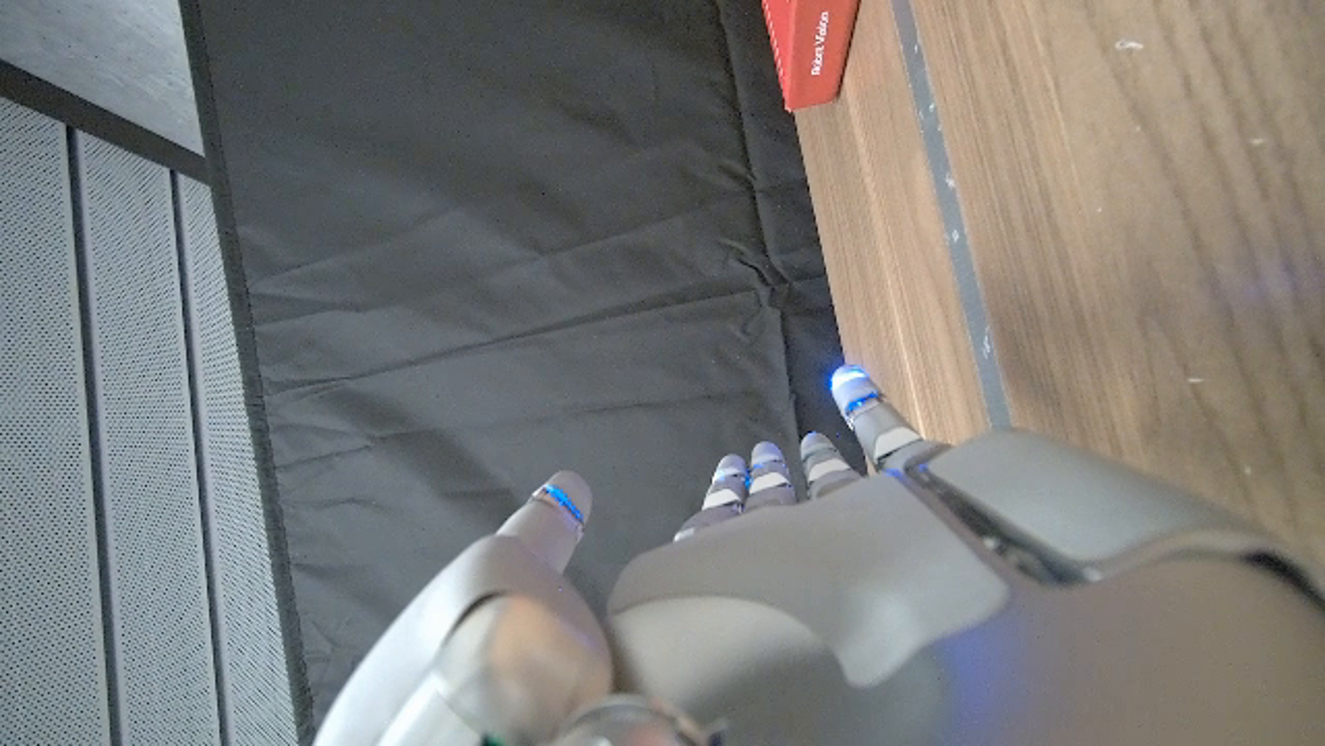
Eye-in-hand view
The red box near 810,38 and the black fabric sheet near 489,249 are 0.455 metres apart.
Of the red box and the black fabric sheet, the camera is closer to the red box.
